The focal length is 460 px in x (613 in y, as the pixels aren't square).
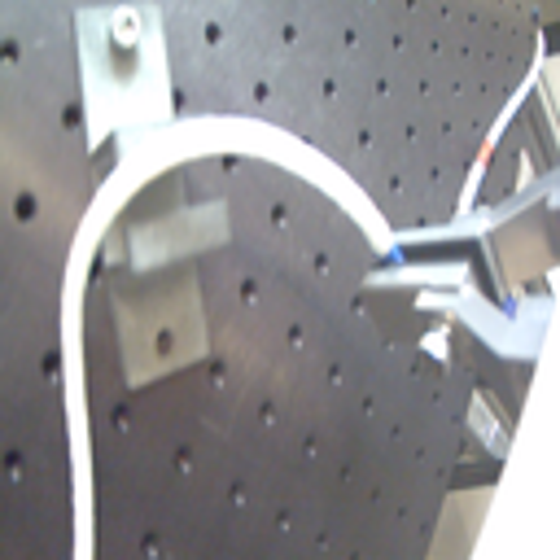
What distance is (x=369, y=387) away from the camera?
0.636 feet

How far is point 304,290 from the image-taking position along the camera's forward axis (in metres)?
0.171

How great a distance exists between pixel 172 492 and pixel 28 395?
5.1 centimetres

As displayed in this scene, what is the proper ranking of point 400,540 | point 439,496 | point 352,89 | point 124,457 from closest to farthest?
point 124,457, point 352,89, point 400,540, point 439,496

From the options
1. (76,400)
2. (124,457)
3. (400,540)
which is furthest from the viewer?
(400,540)

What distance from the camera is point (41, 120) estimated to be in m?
0.112

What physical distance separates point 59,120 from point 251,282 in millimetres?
76

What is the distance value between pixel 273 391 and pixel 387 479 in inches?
3.03

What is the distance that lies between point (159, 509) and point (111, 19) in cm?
11.4

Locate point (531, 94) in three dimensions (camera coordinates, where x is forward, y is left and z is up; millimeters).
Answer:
(352, -217, 125)

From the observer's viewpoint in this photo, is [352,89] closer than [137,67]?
No

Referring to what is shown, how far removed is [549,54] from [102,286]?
1338 millimetres

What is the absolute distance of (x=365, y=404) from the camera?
0.650 feet

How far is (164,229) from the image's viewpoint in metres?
0.109

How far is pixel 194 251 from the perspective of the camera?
11.4 cm

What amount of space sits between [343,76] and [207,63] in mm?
63

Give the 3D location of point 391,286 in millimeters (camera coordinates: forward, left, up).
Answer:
(118, -28, -1)

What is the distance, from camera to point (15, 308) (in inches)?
4.30

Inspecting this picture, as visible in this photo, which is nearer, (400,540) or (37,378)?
(37,378)

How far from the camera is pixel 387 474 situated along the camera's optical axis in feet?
0.668

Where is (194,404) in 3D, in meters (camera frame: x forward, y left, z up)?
(0.143, 0.029, -0.029)

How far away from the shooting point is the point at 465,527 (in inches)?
35.59

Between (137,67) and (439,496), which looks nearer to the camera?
(137,67)
